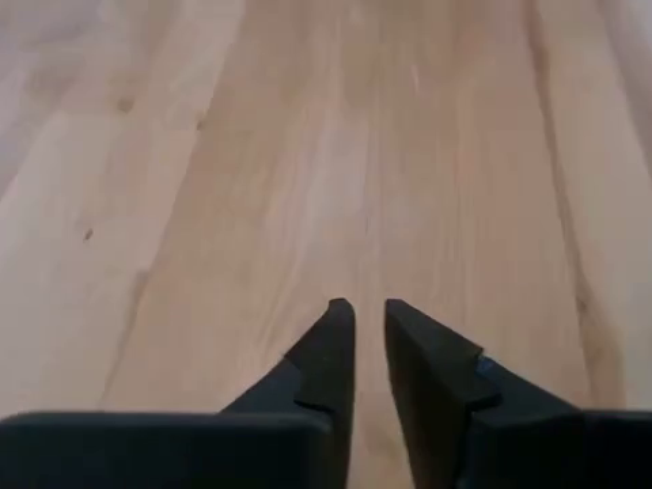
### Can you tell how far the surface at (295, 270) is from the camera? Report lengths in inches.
about 8.0 in

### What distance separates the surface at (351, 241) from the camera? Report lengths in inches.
about 8.3 in

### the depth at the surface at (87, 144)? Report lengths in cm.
about 25.0 cm

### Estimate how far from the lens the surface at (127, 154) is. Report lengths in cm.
about 24.5 cm

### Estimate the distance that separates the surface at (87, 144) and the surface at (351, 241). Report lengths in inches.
about 6.4 in

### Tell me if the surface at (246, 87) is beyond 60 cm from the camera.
no

